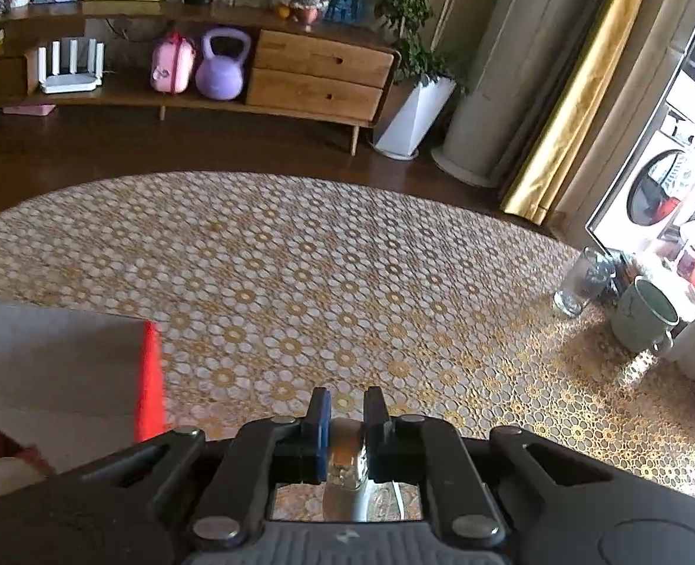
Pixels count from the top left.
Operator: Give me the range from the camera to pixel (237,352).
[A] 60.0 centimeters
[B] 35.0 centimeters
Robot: [B]
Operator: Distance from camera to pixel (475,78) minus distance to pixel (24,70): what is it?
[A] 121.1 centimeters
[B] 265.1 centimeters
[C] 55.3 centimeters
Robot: [C]
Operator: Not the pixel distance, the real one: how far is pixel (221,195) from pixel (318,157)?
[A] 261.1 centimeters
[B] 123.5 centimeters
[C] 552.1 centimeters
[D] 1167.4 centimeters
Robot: [B]
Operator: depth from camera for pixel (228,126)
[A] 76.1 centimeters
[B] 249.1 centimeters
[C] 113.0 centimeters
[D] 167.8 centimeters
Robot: [D]
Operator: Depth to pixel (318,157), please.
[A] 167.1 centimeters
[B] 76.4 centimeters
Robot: [A]
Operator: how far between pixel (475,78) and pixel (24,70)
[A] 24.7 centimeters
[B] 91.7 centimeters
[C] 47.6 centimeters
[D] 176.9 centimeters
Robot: [D]
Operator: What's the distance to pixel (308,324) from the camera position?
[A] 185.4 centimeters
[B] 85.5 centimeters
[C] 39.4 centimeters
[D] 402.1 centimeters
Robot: [C]
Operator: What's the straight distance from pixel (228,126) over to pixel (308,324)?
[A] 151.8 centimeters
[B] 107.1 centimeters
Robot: [A]
